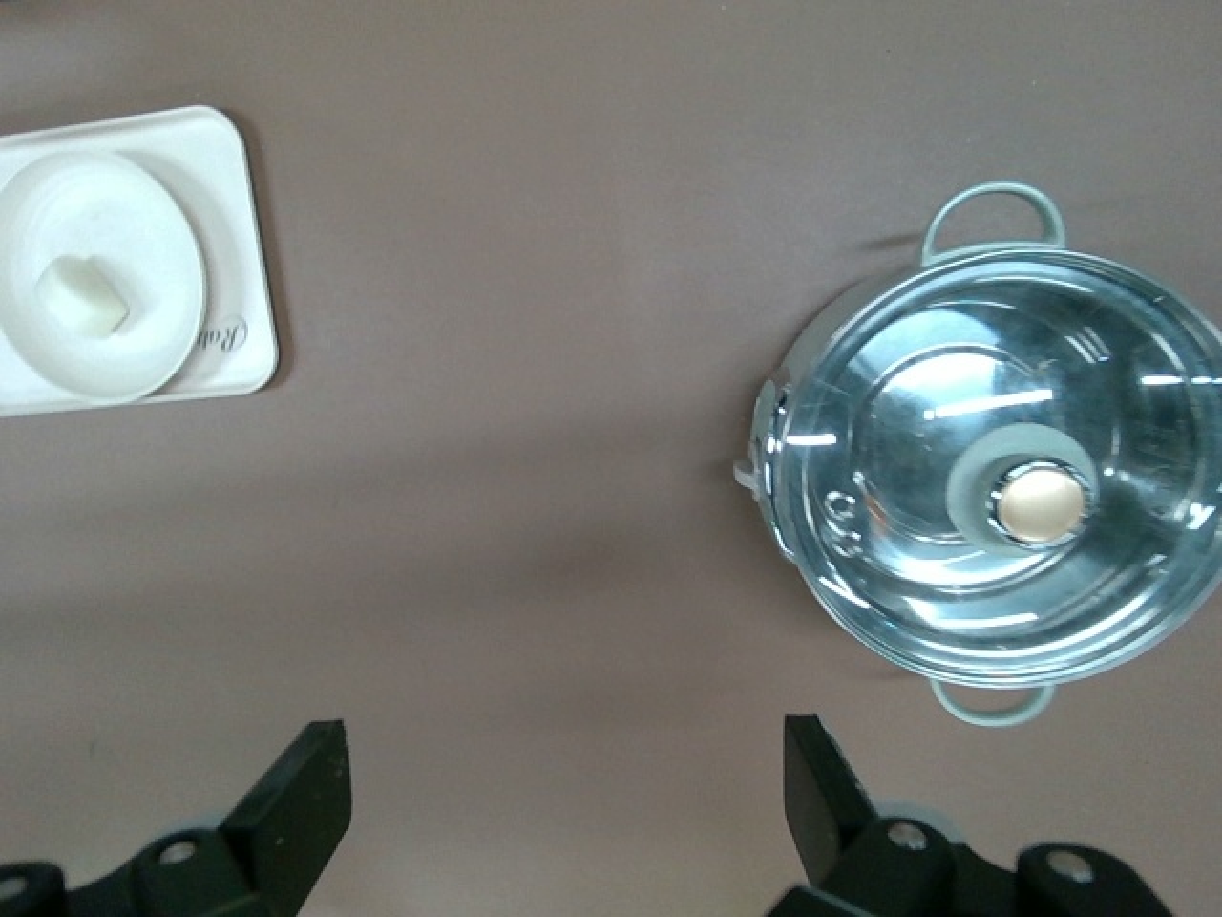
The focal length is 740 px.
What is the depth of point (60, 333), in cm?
62.5
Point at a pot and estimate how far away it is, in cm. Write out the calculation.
Location: (982, 469)
Edges: (843, 625), (1174, 294)
Apparent size = √((1174 − 843)² + (625 − 294)²) = 468 px
Real size ≈ 24.2 cm
Depth = focal length × real size / apparent size = 740 × 24.2 / 468 = 38.3 cm
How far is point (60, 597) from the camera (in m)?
0.681
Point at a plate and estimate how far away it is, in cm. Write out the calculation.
Location: (90, 209)
Edges: (103, 153), (103, 402)
Apparent size = 402 − 153 = 249 px
Real size ≈ 20.0 cm
Depth = focal length × real size / apparent size = 740 × 20.0 / 249 = 59.4 cm
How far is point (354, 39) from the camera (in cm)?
54.1
